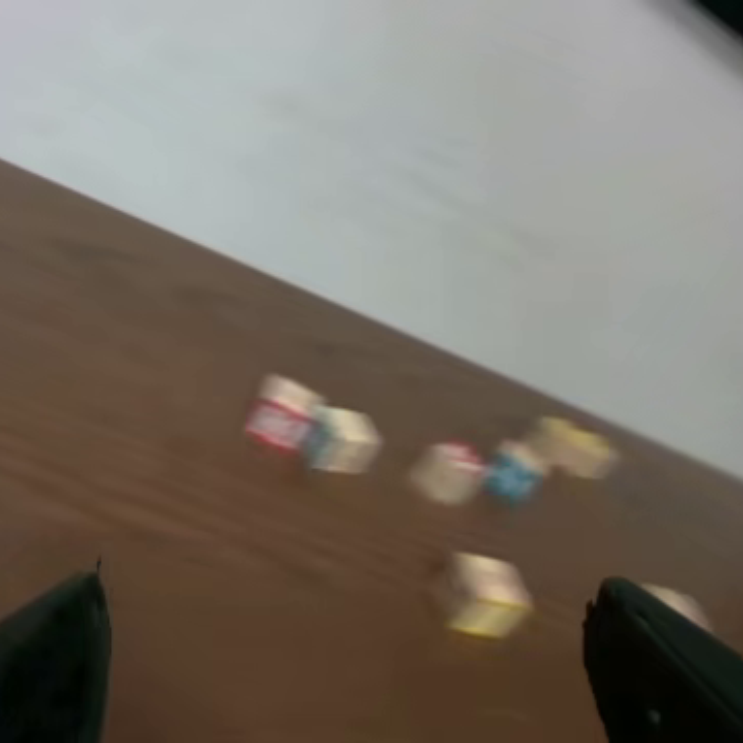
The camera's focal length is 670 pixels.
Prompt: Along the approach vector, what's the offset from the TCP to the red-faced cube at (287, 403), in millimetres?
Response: Roughly 293 mm.

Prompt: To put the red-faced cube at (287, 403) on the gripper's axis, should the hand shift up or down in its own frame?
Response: Go down.

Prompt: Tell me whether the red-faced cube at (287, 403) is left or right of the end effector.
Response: It's left for the red-faced cube at (287, 403).

